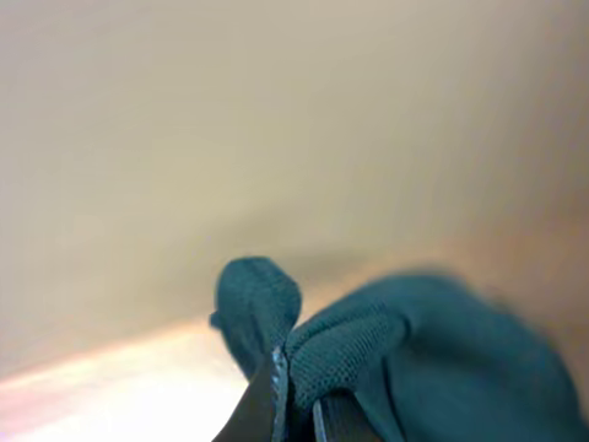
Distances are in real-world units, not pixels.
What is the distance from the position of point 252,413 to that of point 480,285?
0.440 m

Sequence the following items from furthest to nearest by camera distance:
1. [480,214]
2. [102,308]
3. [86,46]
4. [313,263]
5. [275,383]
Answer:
[102,308], [313,263], [480,214], [86,46], [275,383]

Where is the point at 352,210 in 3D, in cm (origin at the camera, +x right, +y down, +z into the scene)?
(6.3, -1.1, 42.9)

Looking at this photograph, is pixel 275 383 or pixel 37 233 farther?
pixel 37 233

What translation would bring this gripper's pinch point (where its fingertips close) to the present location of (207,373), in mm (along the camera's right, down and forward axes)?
(-116, 166, 430)

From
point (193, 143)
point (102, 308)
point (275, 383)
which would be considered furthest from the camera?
point (102, 308)

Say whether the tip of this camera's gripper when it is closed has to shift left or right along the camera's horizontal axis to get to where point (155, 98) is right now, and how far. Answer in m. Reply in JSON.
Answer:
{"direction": "left", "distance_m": 0.111}

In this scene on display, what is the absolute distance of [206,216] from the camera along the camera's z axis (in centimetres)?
42.0

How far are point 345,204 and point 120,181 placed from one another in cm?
22.2

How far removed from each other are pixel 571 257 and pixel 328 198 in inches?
10.69

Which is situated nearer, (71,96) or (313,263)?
(71,96)

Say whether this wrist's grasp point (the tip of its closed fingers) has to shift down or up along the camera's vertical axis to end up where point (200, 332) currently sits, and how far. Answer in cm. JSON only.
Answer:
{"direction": "down", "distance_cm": 12.5}

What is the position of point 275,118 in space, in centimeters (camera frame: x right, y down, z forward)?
(-1.6, -8.6, 33.4)

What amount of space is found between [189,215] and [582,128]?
1.288 feet

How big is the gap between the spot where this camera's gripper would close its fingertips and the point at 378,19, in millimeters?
260

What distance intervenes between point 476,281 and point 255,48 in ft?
1.132

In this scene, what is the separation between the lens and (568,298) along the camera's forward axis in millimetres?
394

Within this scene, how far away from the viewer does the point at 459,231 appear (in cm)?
47.0

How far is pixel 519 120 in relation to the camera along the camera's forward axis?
0.353 m

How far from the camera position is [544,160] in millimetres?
390

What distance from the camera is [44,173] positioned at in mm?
363

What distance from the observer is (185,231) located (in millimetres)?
437

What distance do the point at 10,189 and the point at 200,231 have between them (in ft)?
0.587

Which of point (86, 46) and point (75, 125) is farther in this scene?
point (75, 125)

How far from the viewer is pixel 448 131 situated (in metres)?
0.357

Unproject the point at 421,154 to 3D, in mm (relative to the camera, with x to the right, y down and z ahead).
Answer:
(121, -64, 374)

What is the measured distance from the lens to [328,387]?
0.070m
